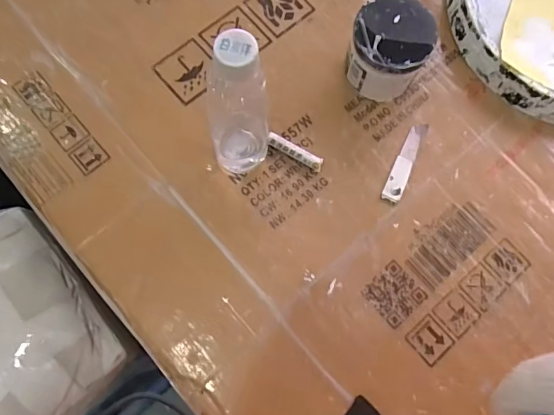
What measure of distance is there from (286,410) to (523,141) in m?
0.377

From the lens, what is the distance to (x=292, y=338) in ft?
1.444

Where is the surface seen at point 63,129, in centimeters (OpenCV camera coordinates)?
(-22.3, -8.1, 47.5)

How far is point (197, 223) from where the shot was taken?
1.527 feet

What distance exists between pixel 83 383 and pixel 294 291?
1.030ft

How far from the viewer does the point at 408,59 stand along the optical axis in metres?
0.438

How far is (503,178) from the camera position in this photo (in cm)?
49.1

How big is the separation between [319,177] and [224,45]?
20.4cm

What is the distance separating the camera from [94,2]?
51.4 cm

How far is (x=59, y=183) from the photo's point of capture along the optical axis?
1.529 feet

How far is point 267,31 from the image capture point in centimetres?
51.8

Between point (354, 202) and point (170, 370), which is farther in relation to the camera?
point (354, 202)

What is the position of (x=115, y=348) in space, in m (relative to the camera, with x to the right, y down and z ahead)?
(-0.211, 0.185, 0.597)

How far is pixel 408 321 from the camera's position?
45.0cm

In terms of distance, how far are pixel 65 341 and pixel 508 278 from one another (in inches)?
20.54

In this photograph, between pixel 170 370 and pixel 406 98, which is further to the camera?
pixel 406 98

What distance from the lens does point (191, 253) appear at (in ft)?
1.496

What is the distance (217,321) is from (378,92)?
11.73 inches

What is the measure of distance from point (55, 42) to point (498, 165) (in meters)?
0.500

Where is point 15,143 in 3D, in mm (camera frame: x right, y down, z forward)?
(-268, -65, 468)
